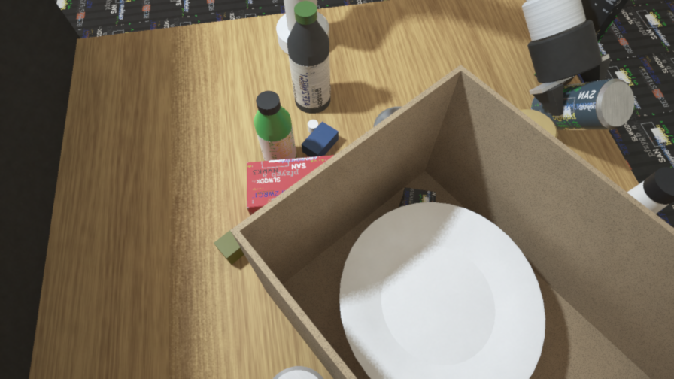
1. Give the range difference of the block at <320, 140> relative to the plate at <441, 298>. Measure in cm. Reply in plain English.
Along the viewing axis, the block at <320, 140> lies beyond the plate at <441, 298> by 15.0 centimetres.
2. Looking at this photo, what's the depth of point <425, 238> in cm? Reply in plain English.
The range from the camera to point <425, 238> is 53.1 centimetres.
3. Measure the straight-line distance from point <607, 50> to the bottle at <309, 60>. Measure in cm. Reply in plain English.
The bottle at <309, 60> lies at a distance from point <607, 50> of about 159.1 centimetres.
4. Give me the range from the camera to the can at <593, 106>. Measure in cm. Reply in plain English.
The z-distance from the camera to the can at <593, 106> is 55.8 centimetres.
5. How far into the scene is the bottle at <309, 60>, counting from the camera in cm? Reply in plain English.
In this image, the depth of the bottle at <309, 60> is roughly 60.3 centimetres.
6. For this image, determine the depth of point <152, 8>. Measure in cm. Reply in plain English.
The camera depth at point <152, 8> is 180.1 centimetres.
